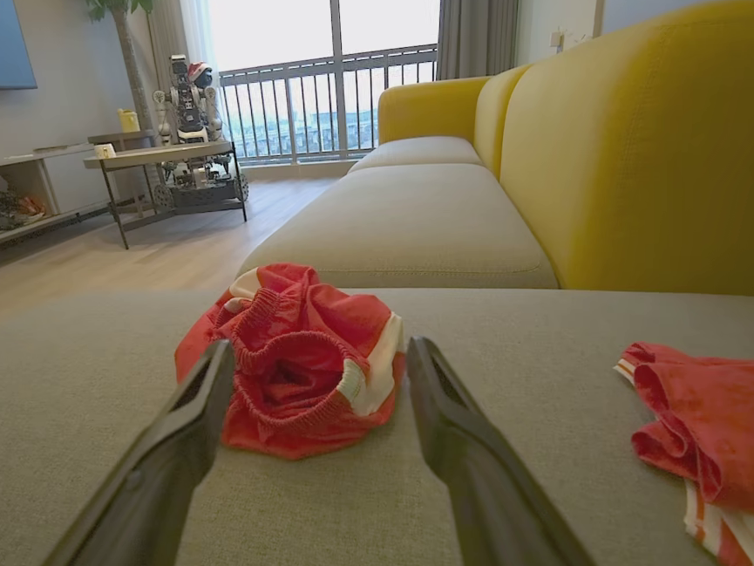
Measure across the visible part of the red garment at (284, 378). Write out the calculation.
True span ~ 14.3 cm
Endpoints: (266, 452), (312, 268)
Span in the image = sqrt((312 - 266)**2 + (452 - 268)**2) = 190 px
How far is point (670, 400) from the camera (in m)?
0.25
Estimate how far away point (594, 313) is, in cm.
42.2
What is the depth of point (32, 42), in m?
2.67
